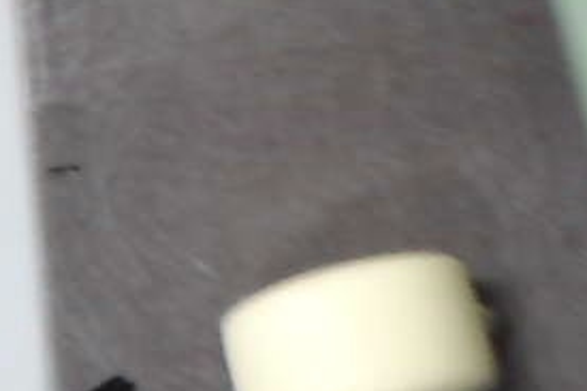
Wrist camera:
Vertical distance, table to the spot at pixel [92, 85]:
0 millimeters
